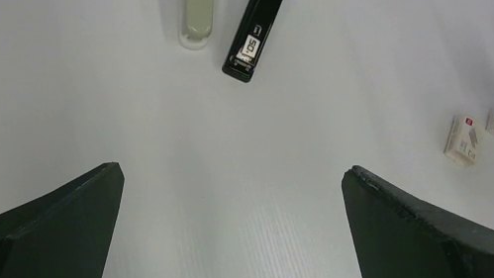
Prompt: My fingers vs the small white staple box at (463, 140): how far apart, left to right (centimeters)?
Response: right: 27 centimetres

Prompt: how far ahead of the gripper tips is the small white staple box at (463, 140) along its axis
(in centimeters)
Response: about 19 centimetres

